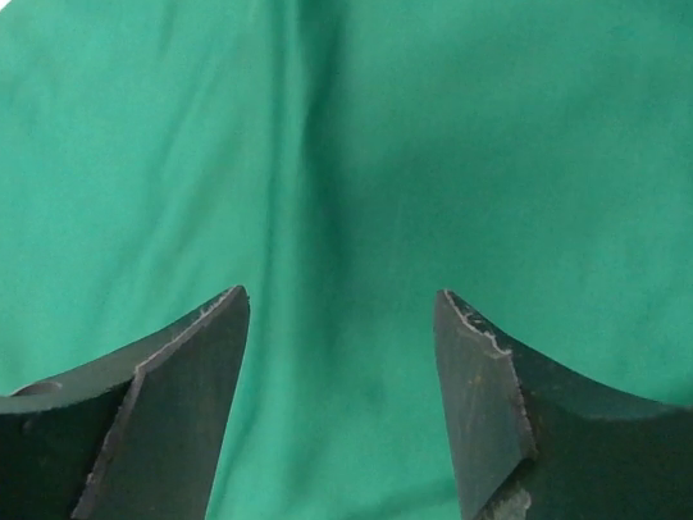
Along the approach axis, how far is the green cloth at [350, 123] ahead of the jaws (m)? 0.093 meters
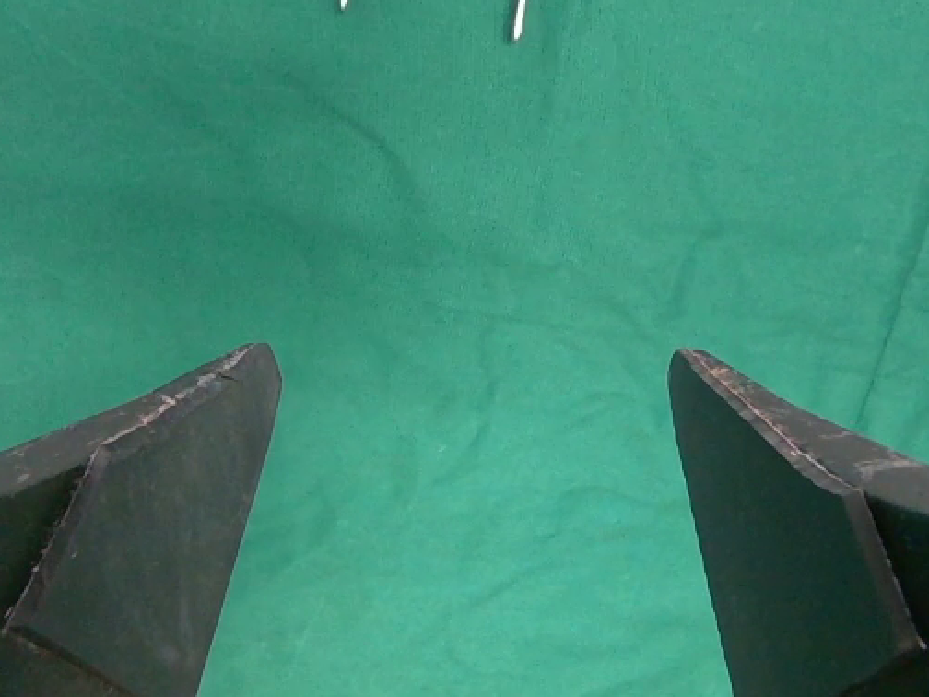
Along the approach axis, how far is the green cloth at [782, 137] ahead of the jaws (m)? 0.161 meters
